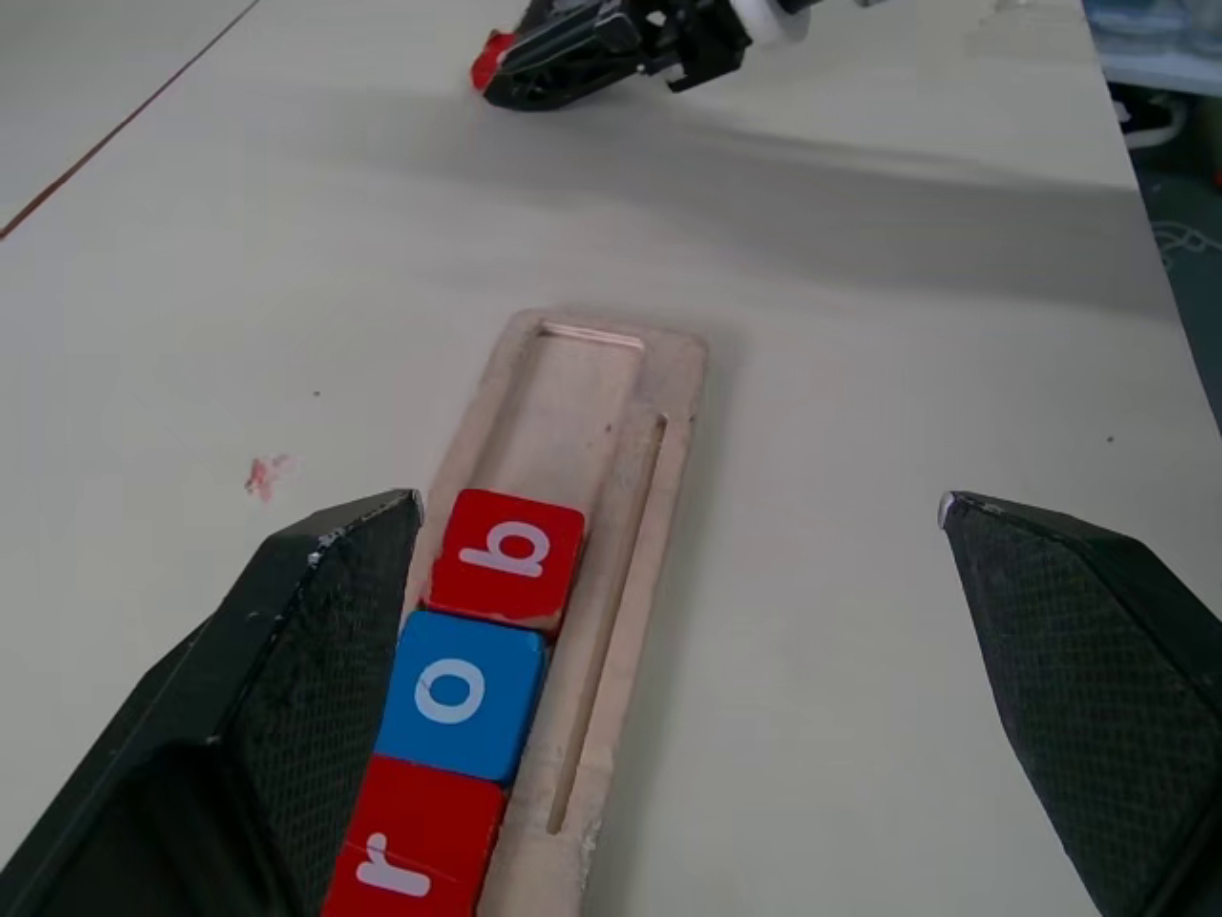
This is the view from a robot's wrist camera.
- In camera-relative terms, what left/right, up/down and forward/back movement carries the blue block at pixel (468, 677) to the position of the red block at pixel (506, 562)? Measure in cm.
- 0.6 cm right, 2.2 cm up, 1.3 cm forward
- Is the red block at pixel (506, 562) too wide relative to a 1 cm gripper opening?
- Yes
